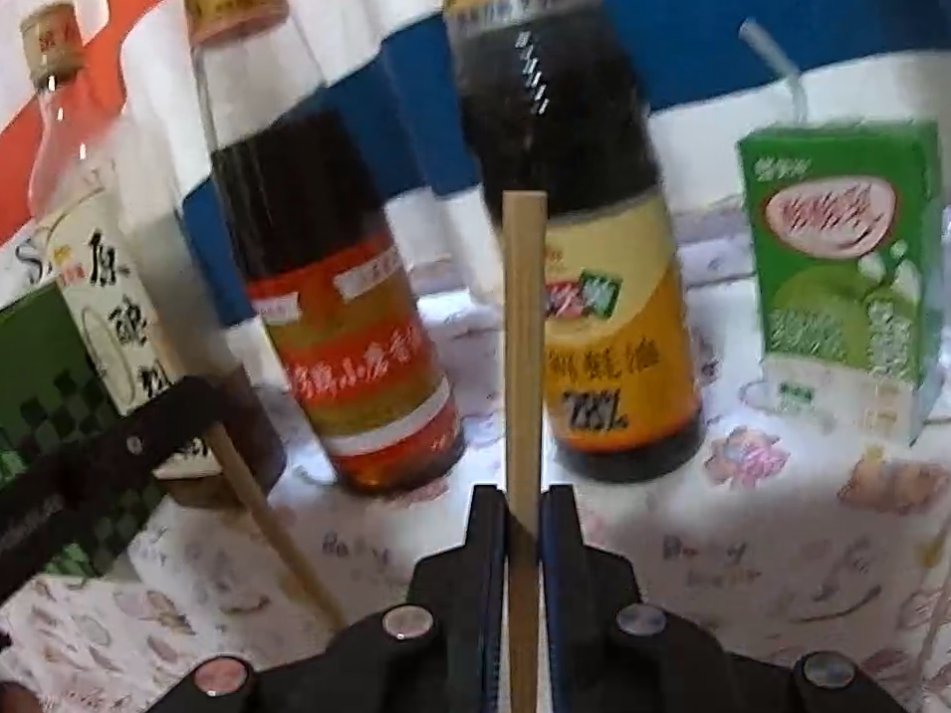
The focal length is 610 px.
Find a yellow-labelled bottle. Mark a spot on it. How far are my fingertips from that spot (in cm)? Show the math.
Where the fingertips would meet: at (525, 512), depth ≈ 12.9 cm
Yellow-labelled bottle: at (556, 151), depth ≈ 16.6 cm
Ahead = object depth - fingertip depth = 16.6 - 12.9 = 3.7 cm
Right of the fingertips ≈ 0.9 cm
Down from the fingertips ≈ -9.1 cm
Total distance = √(ahead² + right² + down²) = √(3.7² + 0.9² + (-9.1)²) = 9.9 cm
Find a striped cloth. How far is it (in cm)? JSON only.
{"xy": [825, 2], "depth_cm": 17.4}
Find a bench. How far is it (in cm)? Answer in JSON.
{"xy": [874, 570], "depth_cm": 19.6}
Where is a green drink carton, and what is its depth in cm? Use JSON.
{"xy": [844, 261], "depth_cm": 17.7}
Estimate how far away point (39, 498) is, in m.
0.085
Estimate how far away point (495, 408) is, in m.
0.287
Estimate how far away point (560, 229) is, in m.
0.173
